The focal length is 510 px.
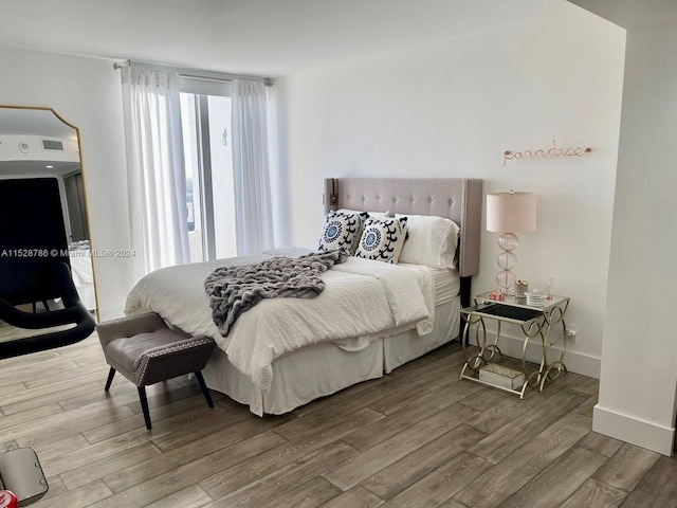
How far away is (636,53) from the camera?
7.86 feet

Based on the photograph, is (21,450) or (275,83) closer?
(21,450)

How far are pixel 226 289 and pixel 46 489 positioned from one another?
1.98 m

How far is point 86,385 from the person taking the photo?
137 inches

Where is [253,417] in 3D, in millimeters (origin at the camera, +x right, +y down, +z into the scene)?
(-498, 955, 2967)

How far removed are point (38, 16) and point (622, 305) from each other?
3.91 meters

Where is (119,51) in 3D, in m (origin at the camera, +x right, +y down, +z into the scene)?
(-1.87, -1.72, 4.32)

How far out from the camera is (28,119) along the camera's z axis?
429 cm

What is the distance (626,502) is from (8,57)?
17.0 ft

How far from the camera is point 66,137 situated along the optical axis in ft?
13.6

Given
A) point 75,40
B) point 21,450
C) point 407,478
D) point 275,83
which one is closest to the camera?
point 21,450

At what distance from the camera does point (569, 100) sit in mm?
3393

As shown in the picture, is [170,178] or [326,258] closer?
[326,258]

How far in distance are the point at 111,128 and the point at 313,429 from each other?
11.5 ft

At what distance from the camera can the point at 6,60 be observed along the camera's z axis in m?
4.20

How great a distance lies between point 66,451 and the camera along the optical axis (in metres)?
2.65

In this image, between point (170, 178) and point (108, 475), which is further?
point (170, 178)

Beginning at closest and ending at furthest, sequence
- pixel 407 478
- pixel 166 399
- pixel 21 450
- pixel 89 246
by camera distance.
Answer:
1. pixel 21 450
2. pixel 407 478
3. pixel 166 399
4. pixel 89 246

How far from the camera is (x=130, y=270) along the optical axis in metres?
4.96

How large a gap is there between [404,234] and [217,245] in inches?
113

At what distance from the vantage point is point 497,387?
329 cm

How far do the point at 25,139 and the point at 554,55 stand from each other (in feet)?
12.3

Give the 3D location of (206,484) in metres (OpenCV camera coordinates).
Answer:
(-0.60, 1.06, 2.33)
